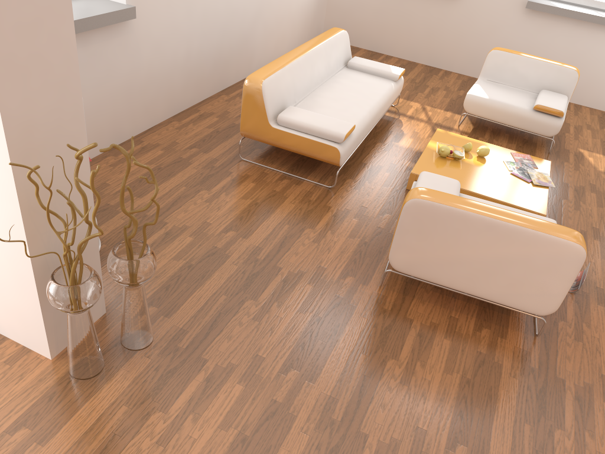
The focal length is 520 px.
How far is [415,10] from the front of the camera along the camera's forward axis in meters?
6.61

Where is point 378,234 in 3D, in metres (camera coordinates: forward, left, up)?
(3.50, -0.51, -0.05)

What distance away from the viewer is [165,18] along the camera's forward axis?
13.2 ft

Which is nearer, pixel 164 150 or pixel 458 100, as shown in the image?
pixel 164 150

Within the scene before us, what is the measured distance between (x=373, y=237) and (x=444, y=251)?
758 millimetres

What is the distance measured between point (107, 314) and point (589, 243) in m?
3.26

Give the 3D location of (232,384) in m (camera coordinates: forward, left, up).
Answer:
(2.36, 0.32, -0.71)

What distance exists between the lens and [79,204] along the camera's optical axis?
2.16m

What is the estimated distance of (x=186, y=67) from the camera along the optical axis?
451 cm

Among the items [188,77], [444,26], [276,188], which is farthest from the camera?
[444,26]

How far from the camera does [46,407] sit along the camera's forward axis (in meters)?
2.15

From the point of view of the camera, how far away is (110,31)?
3.54 metres

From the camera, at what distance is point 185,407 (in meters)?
2.23

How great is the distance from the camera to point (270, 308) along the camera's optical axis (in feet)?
9.15

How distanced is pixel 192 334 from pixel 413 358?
3.62ft

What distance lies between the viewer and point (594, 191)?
4.47m

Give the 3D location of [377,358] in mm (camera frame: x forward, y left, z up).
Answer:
(2600, -374, -652)

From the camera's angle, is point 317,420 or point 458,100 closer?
point 317,420

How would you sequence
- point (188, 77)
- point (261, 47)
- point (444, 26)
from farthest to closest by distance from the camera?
point (444, 26)
point (261, 47)
point (188, 77)

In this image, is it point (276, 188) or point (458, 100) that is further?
point (458, 100)

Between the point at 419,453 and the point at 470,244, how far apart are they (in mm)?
1052

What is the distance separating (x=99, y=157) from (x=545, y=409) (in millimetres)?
3259

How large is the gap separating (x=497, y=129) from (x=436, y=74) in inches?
63.4
